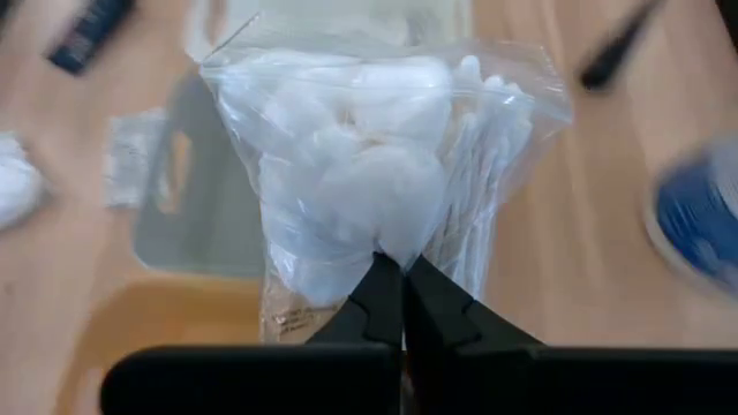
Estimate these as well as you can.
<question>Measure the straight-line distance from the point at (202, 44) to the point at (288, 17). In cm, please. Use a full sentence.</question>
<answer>As the crow flies, the point at (202, 44) to the point at (288, 17) is 9.0 cm.</answer>
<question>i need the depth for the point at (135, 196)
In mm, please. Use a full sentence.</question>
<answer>The z-distance from the camera to the point at (135, 196) is 305 mm.</answer>
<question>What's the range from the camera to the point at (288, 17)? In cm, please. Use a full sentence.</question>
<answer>The point at (288, 17) lies at roughly 35.9 cm from the camera.</answer>
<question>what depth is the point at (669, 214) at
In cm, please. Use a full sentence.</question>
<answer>Measured from the camera, the point at (669, 214) is 24.3 cm away.</answer>
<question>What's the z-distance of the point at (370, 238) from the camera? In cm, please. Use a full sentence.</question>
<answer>The camera is separated from the point at (370, 238) by 11.6 cm.</answer>
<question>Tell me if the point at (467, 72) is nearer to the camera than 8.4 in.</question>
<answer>Yes.</answer>
